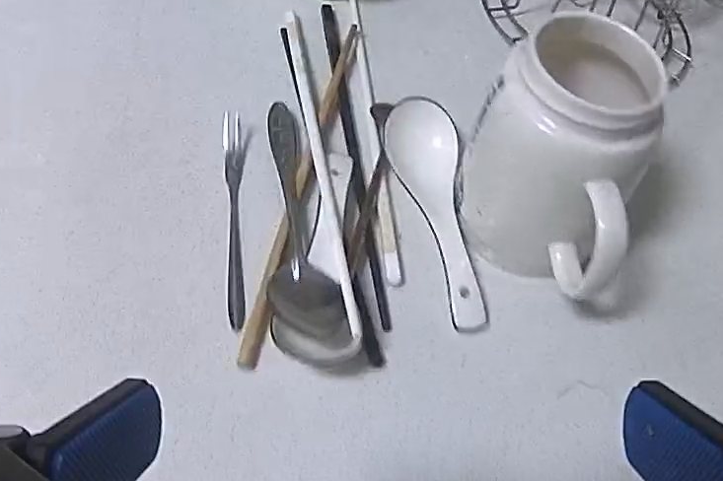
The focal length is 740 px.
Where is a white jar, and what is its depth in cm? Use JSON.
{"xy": [562, 147], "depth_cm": 31.8}
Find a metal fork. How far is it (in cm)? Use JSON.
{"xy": [234, 147], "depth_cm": 41.9}
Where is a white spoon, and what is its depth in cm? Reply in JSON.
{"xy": [420, 133], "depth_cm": 42.3}
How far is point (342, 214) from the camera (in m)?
0.391
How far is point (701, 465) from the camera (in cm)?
11.0
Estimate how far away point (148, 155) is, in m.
0.408
